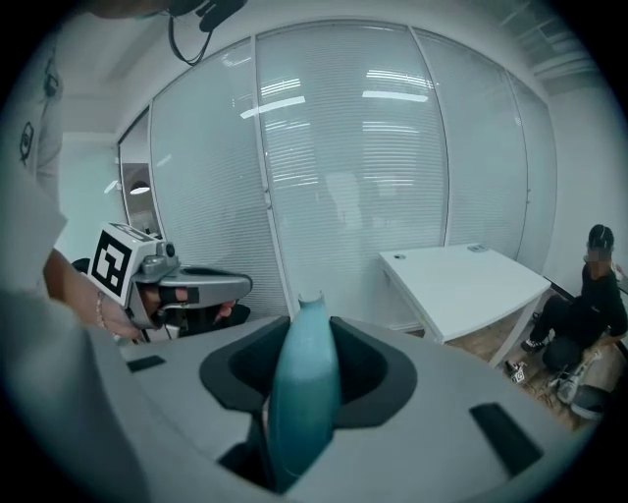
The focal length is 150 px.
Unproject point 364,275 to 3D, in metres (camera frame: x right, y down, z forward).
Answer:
(0.335, 0.178, 0.928)

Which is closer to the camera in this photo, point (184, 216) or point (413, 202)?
point (413, 202)

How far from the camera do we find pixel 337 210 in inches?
32.40

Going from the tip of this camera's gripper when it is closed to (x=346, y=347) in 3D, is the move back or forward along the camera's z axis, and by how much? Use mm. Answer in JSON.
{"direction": "back", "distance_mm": 26}

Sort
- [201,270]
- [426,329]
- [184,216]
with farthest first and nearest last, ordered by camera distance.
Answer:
1. [184,216]
2. [426,329]
3. [201,270]

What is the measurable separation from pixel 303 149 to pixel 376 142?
0.40 m

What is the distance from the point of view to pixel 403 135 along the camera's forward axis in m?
0.62

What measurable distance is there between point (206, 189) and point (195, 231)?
35.3 centimetres

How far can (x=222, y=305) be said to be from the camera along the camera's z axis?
178 mm

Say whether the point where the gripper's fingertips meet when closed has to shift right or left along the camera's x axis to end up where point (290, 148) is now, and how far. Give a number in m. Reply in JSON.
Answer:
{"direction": "left", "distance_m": 0.119}

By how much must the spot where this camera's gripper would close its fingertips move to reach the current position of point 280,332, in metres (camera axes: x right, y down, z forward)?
(-0.016, 0.006, -0.013)

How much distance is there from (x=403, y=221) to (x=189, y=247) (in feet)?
5.25

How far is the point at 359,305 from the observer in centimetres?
100.8

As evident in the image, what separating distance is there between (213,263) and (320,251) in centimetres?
86.5

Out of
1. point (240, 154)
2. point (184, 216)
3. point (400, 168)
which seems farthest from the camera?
point (184, 216)

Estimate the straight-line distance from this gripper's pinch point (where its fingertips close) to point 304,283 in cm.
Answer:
92.1

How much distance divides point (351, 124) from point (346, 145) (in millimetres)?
131

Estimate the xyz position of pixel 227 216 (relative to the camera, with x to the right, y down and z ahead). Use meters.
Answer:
(-0.584, -0.216, 0.909)

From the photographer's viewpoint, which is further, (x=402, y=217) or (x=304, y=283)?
(x=304, y=283)

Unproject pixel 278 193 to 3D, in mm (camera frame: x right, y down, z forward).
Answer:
(-207, -327, 830)

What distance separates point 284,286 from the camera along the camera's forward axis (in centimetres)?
102.3

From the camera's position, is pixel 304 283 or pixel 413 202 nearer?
pixel 413 202

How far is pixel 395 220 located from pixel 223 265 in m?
1.25

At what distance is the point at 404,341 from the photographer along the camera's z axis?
0.202ft

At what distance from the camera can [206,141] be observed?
73.9 centimetres

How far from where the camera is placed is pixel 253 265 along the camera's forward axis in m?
1.01

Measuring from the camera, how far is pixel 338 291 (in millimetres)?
993
